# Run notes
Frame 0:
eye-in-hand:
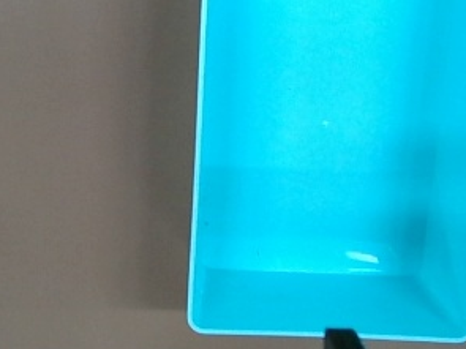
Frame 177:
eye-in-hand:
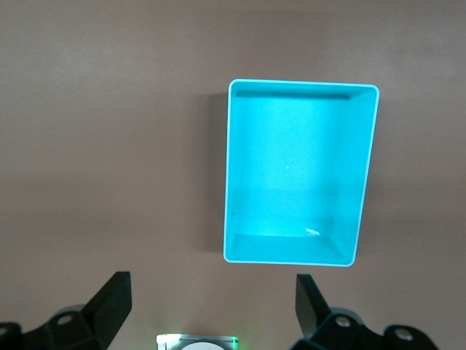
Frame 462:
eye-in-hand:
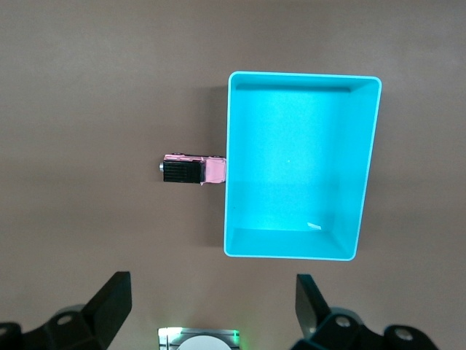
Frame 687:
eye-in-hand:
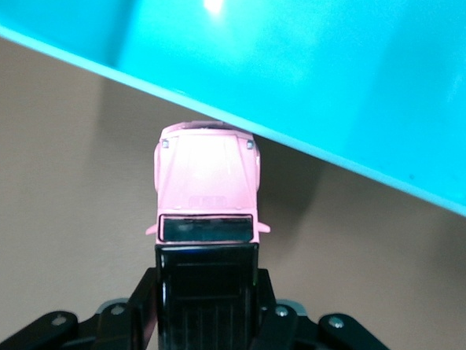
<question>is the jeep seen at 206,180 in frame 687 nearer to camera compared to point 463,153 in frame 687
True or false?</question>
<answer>True</answer>
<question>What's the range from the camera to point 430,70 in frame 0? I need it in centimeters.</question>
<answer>The distance between the lens and point 430,70 in frame 0 is 58.0 centimetres.</answer>
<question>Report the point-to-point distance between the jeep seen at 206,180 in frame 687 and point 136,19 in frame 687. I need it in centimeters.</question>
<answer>In the real scene, the jeep seen at 206,180 in frame 687 and point 136,19 in frame 687 are separated by 16.0 centimetres, point to point.</answer>
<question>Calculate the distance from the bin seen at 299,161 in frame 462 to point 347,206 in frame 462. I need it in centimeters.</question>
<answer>In the real scene, the bin seen at 299,161 in frame 462 and point 347,206 in frame 462 are separated by 12.9 centimetres, point to point.</answer>
